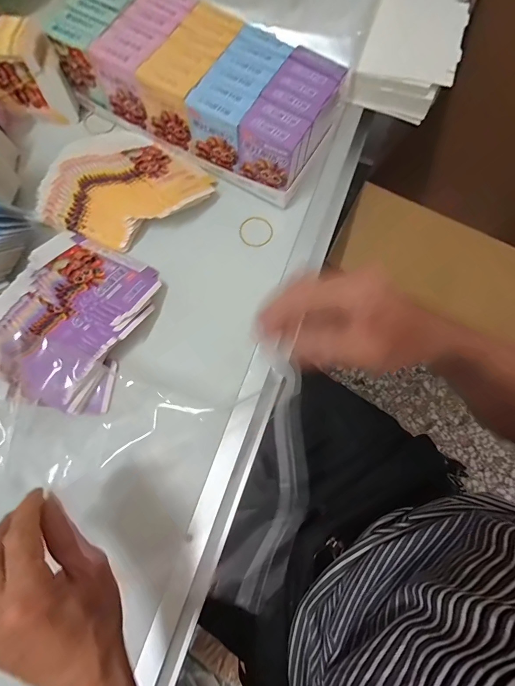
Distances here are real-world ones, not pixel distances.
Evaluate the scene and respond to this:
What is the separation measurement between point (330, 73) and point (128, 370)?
16.01 inches

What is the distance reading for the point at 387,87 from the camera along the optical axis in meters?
0.492

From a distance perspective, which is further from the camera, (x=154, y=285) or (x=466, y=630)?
(x=154, y=285)

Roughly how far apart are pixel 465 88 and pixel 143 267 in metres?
0.666

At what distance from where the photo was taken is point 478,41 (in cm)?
58.9

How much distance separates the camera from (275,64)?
397 mm

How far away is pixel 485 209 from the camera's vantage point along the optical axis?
2.478 ft

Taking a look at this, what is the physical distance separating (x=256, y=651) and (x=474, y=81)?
92.3cm

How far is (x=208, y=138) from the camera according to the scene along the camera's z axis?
40.8cm

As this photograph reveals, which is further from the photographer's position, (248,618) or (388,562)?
(248,618)

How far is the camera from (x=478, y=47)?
590mm

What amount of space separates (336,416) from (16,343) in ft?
1.302

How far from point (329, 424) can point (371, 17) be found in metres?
0.539

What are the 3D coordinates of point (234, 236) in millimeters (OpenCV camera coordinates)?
(-30, -136, 447)

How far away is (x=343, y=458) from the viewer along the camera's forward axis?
1.464ft

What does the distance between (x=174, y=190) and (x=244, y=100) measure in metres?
0.124

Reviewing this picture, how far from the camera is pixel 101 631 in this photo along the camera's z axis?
21.7cm

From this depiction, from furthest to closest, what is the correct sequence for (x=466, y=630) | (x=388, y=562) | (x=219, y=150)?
(x=219, y=150), (x=388, y=562), (x=466, y=630)

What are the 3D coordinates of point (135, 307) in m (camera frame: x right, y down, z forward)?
(-0.138, -0.038, 0.379)

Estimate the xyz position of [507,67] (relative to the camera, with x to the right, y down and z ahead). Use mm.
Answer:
(388, -426, 564)

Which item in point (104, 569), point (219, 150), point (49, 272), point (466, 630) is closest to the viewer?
point (466, 630)

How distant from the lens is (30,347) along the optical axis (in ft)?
1.178

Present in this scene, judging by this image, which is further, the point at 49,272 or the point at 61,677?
the point at 49,272
